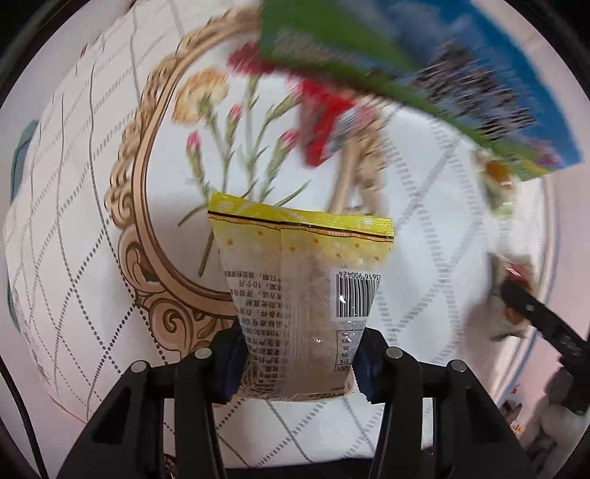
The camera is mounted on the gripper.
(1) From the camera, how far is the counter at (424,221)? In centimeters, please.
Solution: Approx. 14.0 cm.
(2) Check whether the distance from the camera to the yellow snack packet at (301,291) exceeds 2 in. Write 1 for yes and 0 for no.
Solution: 1
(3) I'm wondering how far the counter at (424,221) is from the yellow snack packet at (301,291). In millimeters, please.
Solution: Approx. 113 mm.
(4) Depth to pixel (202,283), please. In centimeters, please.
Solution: Approx. 12.9 cm.
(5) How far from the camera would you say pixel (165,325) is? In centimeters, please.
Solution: Approx. 12.5 cm.
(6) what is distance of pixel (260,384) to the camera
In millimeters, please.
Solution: Approx. 79 mm.
